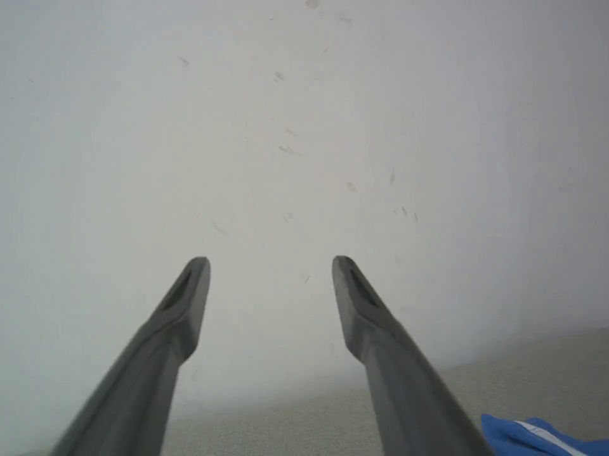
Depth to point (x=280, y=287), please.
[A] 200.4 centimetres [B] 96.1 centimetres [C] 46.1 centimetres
[C]

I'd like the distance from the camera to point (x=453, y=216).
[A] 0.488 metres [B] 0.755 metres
[A]

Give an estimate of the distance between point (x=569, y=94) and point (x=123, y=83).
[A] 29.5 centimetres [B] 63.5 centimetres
[B]

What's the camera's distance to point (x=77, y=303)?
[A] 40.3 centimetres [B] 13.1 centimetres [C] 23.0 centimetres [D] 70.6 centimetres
[A]

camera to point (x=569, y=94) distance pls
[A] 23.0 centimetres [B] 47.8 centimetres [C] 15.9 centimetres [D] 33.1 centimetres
[B]

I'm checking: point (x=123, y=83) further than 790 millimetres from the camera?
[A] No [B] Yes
[A]

